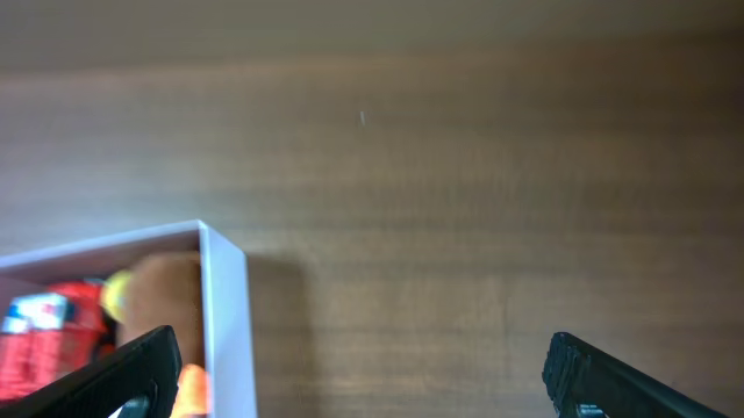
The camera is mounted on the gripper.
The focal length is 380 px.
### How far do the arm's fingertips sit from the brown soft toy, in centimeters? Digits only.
25.2

